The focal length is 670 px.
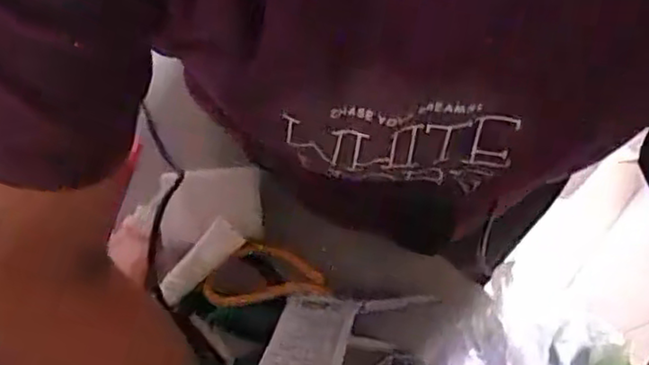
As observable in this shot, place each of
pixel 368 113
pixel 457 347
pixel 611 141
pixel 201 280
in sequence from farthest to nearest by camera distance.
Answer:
pixel 201 280, pixel 457 347, pixel 611 141, pixel 368 113

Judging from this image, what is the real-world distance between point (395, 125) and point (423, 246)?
0.887 ft

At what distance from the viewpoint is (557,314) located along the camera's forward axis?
0.486 m

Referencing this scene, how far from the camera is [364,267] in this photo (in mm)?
555

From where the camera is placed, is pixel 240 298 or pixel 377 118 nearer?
pixel 377 118

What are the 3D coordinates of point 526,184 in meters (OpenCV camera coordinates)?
(0.109, 0.001, 0.360)

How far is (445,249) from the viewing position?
0.549 m

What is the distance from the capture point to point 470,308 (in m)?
0.528

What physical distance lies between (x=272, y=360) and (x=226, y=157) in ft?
0.868

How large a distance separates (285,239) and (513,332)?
193 mm

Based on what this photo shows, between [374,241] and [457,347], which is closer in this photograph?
[457,347]

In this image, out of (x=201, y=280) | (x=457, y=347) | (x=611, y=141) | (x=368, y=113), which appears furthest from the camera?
(x=201, y=280)

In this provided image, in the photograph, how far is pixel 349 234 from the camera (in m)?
0.559

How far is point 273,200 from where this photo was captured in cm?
55.0

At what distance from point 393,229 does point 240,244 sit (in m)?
0.127

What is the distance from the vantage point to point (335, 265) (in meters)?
0.554

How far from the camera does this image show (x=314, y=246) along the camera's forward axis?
21.82 inches

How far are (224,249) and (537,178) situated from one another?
269 millimetres

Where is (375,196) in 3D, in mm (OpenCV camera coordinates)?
(43, 12, 562)

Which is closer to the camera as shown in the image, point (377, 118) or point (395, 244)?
point (377, 118)

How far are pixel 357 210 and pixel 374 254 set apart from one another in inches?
1.55

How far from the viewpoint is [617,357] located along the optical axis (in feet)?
1.597

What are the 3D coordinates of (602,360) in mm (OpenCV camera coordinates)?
(204, 131, 489)
